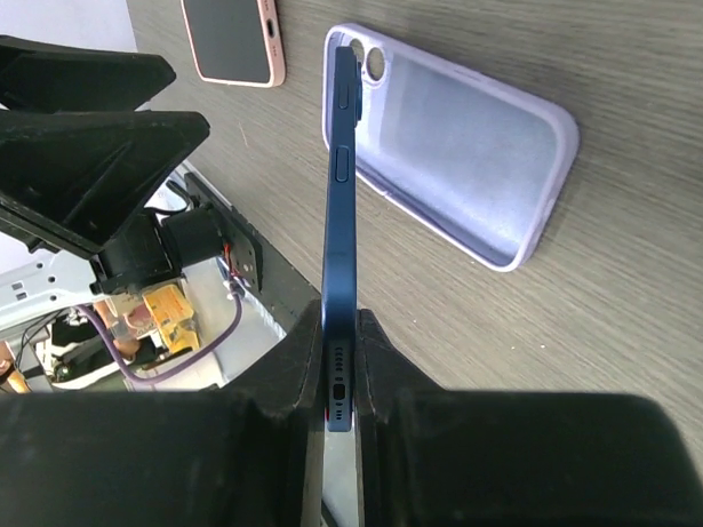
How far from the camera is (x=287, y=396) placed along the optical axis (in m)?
0.073

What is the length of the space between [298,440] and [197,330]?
957mm

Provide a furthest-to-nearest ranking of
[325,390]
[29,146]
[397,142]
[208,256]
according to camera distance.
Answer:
1. [208,256]
2. [397,142]
3. [29,146]
4. [325,390]

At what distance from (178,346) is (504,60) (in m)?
0.905

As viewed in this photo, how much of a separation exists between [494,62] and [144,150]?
0.159m

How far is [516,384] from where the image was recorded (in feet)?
0.774

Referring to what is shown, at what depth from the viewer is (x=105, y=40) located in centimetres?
63.1

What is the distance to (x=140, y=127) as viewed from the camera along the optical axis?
198mm

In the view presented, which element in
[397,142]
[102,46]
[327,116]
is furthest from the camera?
[102,46]

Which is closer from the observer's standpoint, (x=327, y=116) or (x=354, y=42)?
(x=354, y=42)

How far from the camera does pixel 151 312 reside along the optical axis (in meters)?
0.905

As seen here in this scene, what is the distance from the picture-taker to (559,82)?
0.162 m

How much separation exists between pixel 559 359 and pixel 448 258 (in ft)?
0.243

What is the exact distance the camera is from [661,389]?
0.563ft

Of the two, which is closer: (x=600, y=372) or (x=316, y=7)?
(x=600, y=372)

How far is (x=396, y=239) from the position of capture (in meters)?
0.276

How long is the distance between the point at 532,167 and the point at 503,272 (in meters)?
0.056

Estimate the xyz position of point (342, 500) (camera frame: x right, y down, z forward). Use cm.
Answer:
(-1.1, 29.5, 55.7)

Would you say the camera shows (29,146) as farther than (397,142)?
No

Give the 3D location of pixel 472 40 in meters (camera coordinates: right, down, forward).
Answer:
(0.050, -0.093, 0.184)

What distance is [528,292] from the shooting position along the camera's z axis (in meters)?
0.208

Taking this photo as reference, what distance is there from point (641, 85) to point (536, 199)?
5.5 cm

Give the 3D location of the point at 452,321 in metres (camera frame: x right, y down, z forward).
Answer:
(0.059, 0.034, 0.261)
